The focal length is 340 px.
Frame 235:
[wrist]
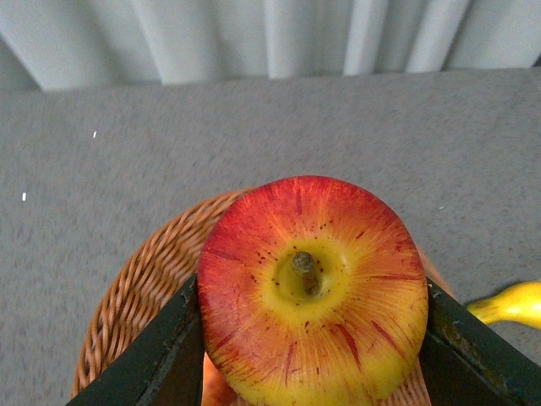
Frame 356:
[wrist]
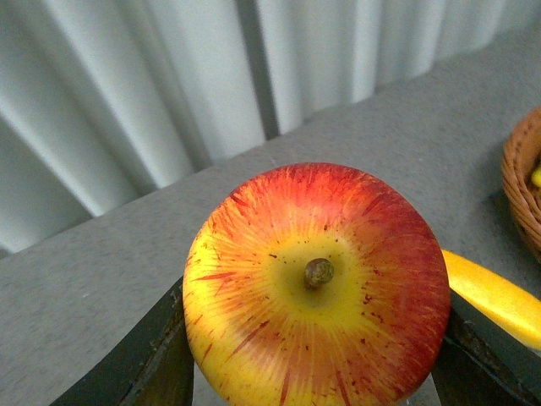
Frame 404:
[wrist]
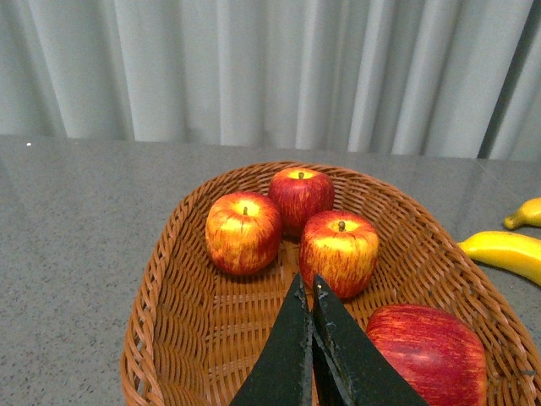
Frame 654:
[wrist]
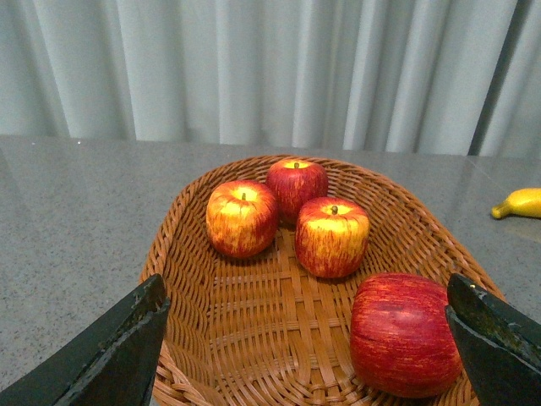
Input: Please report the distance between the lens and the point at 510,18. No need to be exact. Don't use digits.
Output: five hundred thirty-three millimetres
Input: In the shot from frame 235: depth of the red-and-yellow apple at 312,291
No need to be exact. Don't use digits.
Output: eighty-six millimetres
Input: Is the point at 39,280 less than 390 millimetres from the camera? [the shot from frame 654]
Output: yes
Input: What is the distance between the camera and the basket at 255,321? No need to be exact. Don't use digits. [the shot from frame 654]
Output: two hundred sixty-three millimetres
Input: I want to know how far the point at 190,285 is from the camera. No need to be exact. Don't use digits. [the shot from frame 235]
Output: eighty-two millimetres
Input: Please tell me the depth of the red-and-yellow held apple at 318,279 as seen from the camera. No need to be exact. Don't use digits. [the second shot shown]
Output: seventy-three millimetres
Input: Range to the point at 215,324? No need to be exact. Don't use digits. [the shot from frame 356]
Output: seventy-two millimetres
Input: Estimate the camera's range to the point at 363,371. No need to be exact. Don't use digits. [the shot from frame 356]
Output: sixty-six millimetres
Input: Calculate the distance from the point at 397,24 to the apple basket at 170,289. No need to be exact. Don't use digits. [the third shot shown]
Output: five hundred forty-nine millimetres
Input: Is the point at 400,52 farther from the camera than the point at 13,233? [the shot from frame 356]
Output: yes
